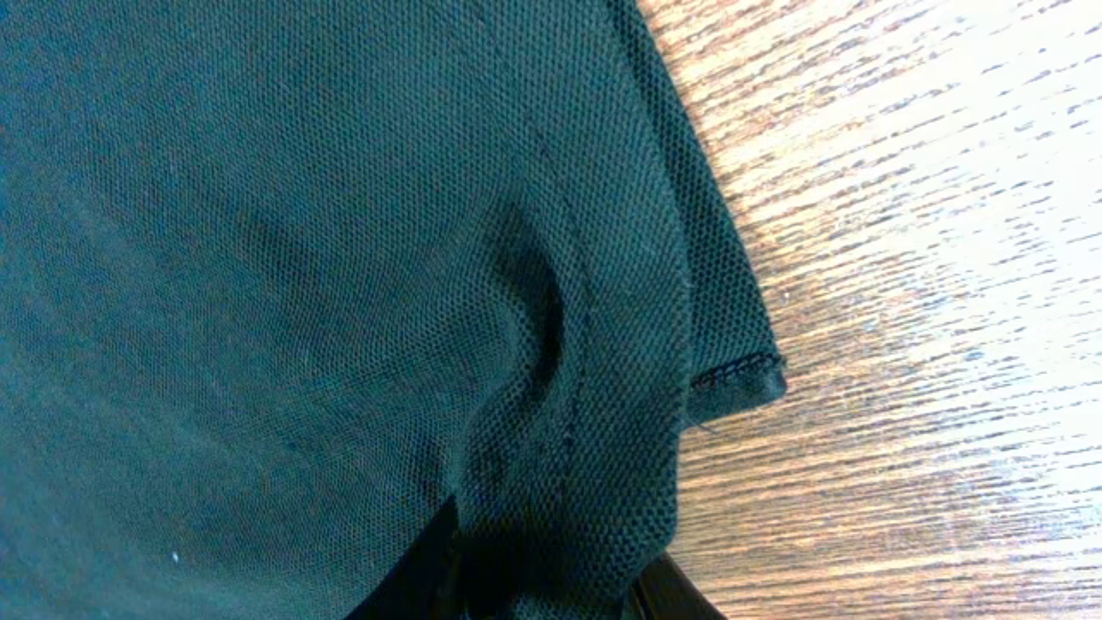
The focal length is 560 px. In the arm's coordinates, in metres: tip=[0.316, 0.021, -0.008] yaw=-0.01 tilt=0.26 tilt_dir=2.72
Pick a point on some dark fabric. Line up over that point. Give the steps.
Dark fabric: pixel (381, 295)
Where the gripper would land: (544, 513)
Offset right in the picture ≈ -0.028 m
Offset up in the picture ≈ 0.036 m
Picture right, in the arm's axes = (cos(yaw), sin(yaw)) = (cos(-0.01), sin(-0.01)) = (1.000, -0.010)
Picture up, in the arm's axes = (-sin(yaw), cos(yaw)) = (0.010, 1.000)
Move = offset right × picture right + offset up × picture up = -0.028 × (1.000, -0.010) + 0.036 × (0.010, 1.000) = (-0.028, 0.036) m
New position = tip + move = (0.316, 0.021) + (-0.028, 0.036) = (0.288, 0.057) m
Length of the move = √((-0.028)² + 0.036²) = 0.046 m
Lined up already (within 0.02 m)? 0.046 ≥ 0.02, so no
